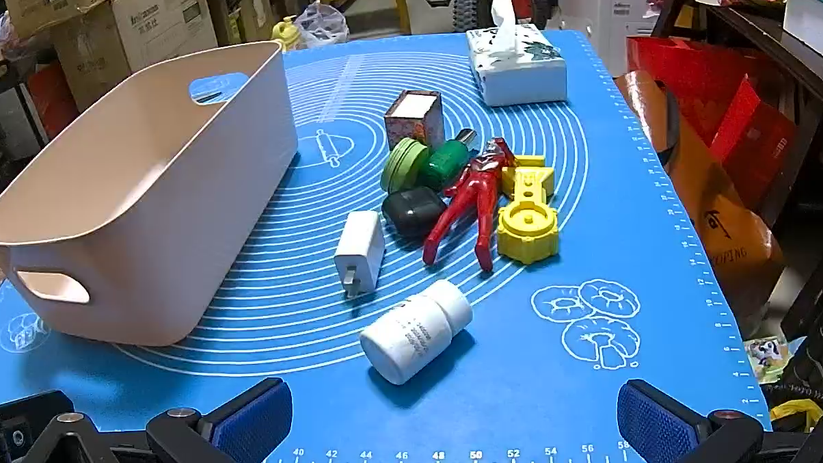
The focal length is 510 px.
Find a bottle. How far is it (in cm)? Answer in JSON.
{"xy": [417, 331], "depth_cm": 27.7}
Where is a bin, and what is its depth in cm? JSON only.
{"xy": [144, 210], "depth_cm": 25.5}
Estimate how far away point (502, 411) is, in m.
0.275
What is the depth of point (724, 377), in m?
0.275
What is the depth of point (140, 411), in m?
0.282
